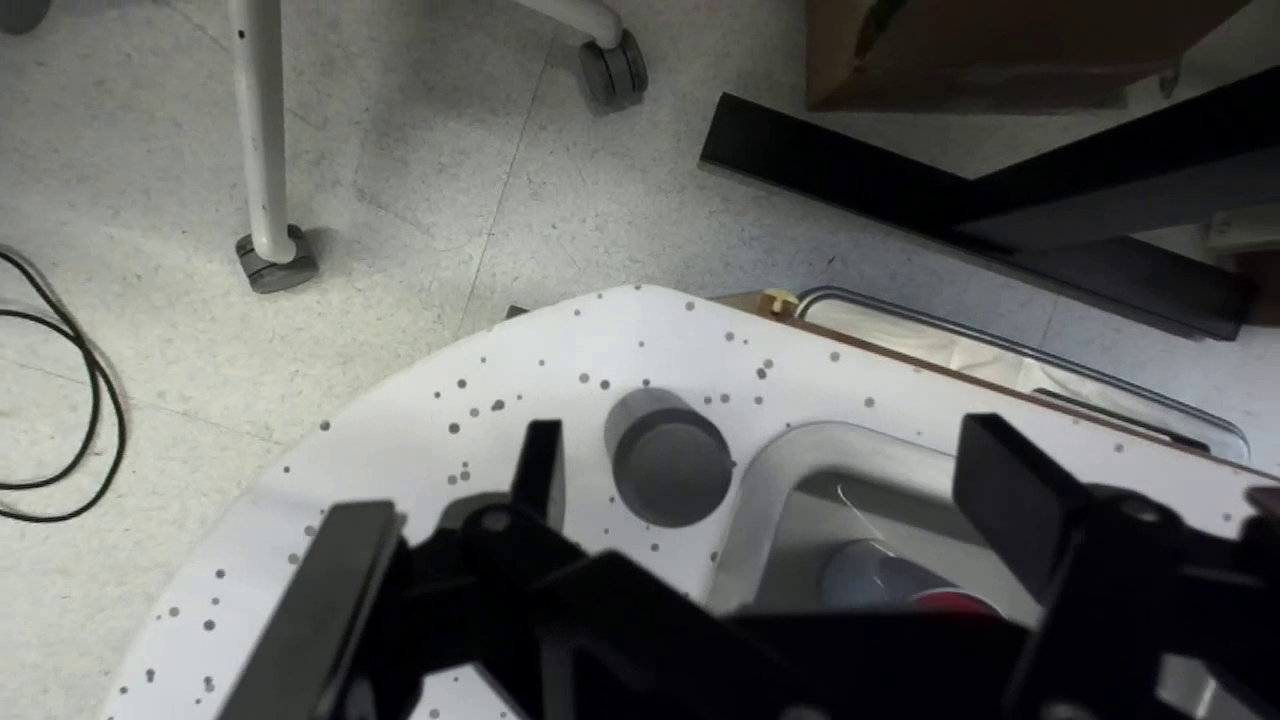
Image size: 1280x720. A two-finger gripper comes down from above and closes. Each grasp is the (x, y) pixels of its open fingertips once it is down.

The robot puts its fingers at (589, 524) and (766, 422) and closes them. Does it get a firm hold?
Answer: Yes

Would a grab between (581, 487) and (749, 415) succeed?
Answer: Yes

